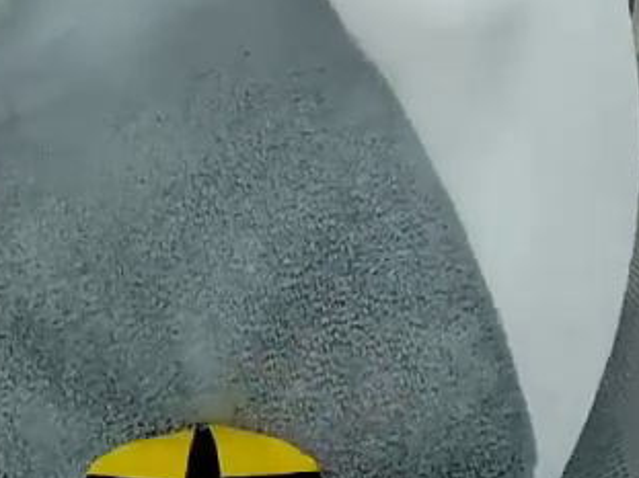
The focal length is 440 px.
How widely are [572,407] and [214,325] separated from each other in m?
0.147

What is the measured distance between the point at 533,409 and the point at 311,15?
0.192m

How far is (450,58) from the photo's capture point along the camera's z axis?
0.695 feet

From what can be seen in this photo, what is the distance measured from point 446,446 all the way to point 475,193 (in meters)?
0.103

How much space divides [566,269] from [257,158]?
5.59 inches

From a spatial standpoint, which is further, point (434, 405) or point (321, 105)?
point (321, 105)

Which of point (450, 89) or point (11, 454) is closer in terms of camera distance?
point (11, 454)

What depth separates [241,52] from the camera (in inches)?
6.56

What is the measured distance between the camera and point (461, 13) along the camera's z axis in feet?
0.769

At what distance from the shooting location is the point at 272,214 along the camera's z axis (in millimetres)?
140

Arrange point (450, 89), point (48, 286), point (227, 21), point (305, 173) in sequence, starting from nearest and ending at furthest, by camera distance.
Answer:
1. point (48, 286)
2. point (305, 173)
3. point (227, 21)
4. point (450, 89)

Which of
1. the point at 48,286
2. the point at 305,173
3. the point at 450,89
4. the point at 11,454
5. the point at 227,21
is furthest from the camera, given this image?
the point at 450,89

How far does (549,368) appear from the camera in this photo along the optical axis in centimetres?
15.3

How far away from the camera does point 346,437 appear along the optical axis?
114 mm

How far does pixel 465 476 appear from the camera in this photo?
113mm

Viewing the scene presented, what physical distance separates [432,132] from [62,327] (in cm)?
16.4

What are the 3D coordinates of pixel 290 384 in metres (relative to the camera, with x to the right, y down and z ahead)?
(-0.007, 0.041, 0.118)

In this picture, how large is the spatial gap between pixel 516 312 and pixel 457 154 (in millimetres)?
71

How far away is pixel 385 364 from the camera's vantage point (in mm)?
124

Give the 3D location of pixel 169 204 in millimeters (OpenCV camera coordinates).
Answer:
(-49, -12, 136)

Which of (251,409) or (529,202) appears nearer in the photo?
(251,409)

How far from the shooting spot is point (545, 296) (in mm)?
165

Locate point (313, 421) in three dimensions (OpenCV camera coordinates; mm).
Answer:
(0, 51, 115)
